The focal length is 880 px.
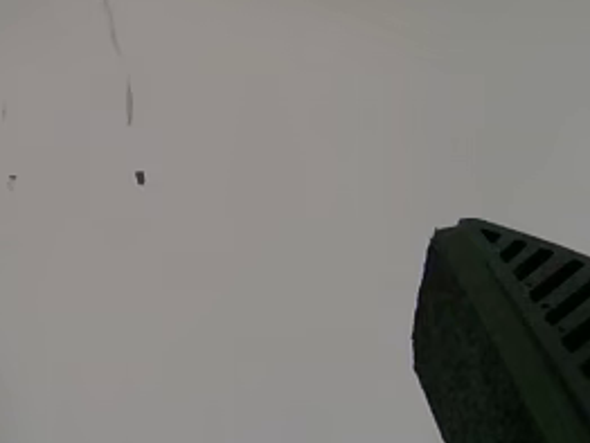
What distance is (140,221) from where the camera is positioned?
0.398 m

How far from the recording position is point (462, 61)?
44.0cm

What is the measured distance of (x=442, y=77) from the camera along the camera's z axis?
437 mm

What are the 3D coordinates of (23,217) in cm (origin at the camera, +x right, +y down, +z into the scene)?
(-12.4, -0.2, 39.0)

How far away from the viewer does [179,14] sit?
1.389ft

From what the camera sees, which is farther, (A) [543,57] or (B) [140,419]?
(A) [543,57]

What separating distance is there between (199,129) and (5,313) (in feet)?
0.404

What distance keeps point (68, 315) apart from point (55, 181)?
63mm

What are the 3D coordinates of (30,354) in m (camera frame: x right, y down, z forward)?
(-0.116, 0.059, 0.378)

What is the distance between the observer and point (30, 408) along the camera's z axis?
1.223 ft

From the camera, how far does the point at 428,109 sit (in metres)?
0.432

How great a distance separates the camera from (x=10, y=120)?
39.8cm

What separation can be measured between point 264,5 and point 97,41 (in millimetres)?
84

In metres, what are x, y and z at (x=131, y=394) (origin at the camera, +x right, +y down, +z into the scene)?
(-0.072, 0.075, 0.381)

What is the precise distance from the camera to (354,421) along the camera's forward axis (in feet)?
1.296

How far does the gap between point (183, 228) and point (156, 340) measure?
0.172ft

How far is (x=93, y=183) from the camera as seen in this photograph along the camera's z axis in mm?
399

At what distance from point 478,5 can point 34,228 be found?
243 mm

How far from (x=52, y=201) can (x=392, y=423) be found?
0.592 ft
